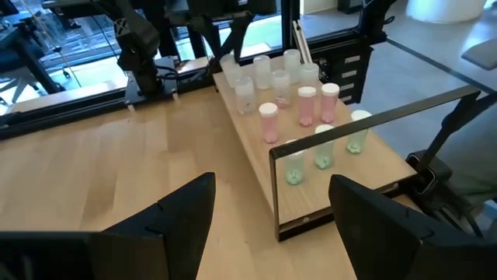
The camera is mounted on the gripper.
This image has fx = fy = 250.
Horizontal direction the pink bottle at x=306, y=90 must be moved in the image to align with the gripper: left.
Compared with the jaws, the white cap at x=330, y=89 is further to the right in the image.
